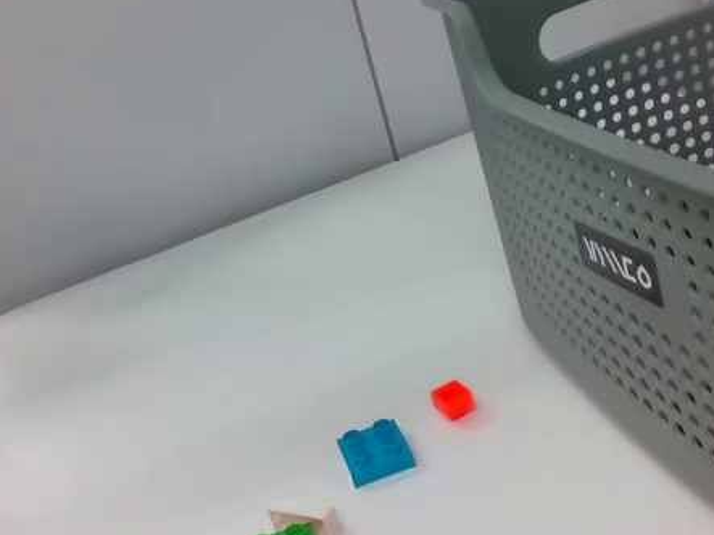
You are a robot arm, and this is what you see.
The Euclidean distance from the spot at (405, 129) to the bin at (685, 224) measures 56.5 centimeters.
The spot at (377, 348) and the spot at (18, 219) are 37.9 centimeters apart.
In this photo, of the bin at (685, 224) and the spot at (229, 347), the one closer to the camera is the bin at (685, 224).
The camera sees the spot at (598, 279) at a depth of 41.1 centimeters.
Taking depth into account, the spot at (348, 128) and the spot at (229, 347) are 29.2 centimeters apart.
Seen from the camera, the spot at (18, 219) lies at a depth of 81.1 centimeters.
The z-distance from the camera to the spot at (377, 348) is 59.3 centimeters.
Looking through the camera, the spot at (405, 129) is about 88.1 centimeters away.
